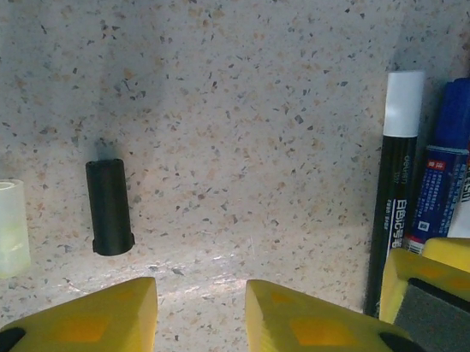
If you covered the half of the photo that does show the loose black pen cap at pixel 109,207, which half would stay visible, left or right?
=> Right
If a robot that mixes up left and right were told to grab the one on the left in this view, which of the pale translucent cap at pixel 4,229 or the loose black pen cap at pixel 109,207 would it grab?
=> The loose black pen cap
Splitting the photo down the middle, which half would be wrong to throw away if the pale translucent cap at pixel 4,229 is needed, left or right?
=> Left
